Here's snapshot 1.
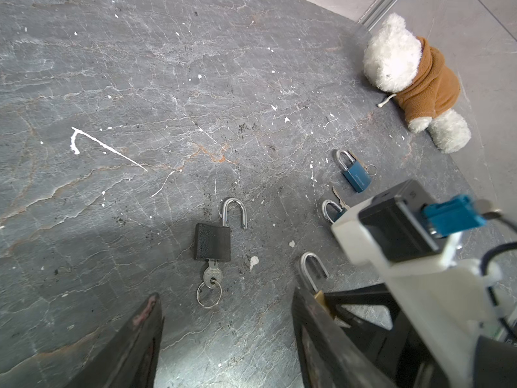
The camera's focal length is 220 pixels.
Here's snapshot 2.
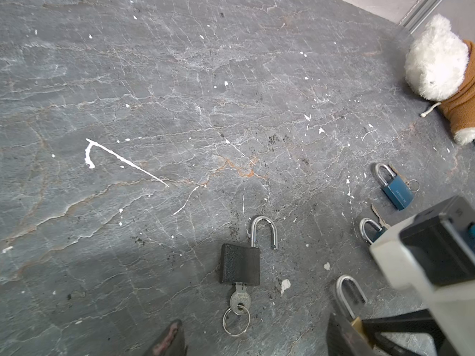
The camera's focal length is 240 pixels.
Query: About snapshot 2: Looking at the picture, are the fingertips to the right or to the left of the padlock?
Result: left
